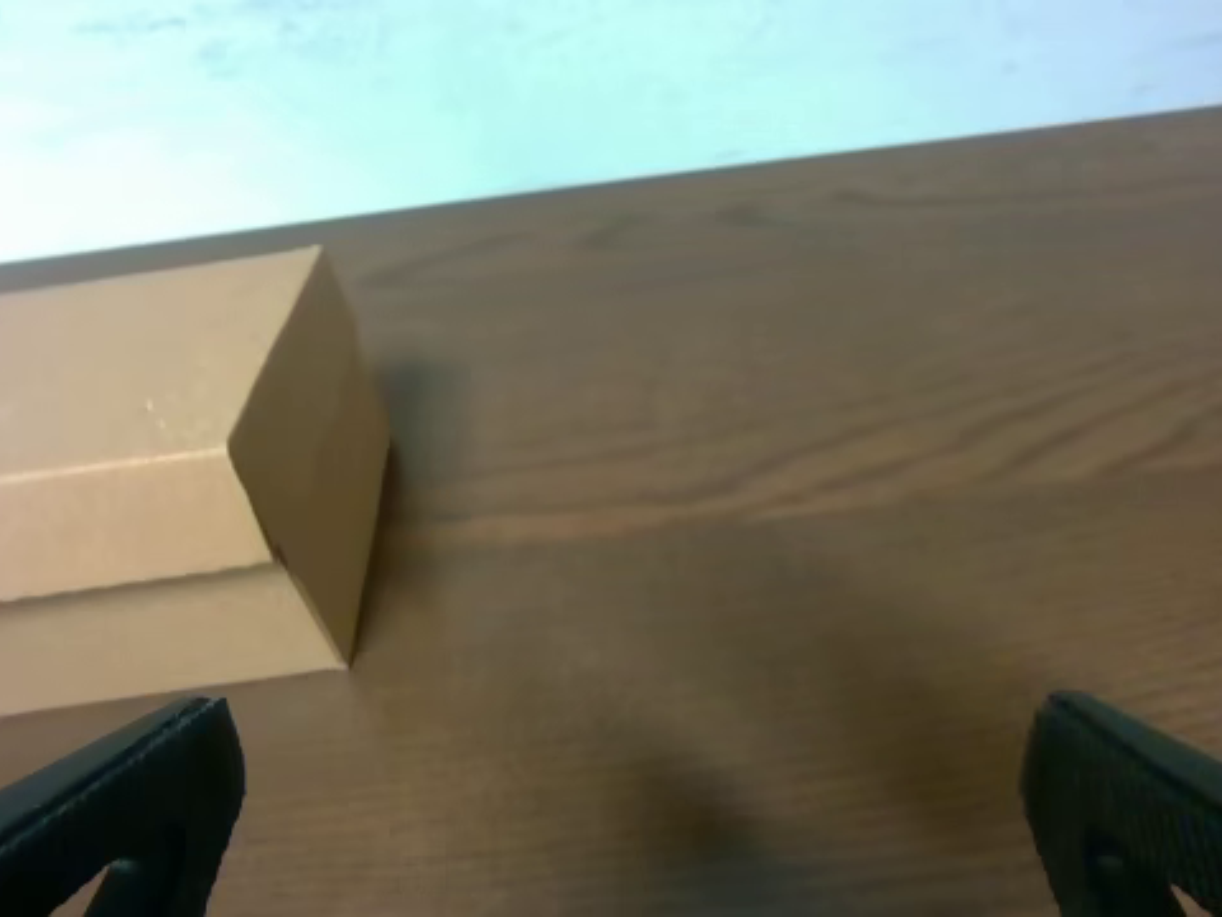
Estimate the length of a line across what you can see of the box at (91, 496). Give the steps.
Actual size ~ 15.9 cm
Edge pixels: (62, 286), (119, 697)
Size in the image = sqrt((119 - 62)**2 + (697 - 286)**2) = 415 px
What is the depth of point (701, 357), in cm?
41.9
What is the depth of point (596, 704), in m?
0.275
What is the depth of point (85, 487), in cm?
22.7
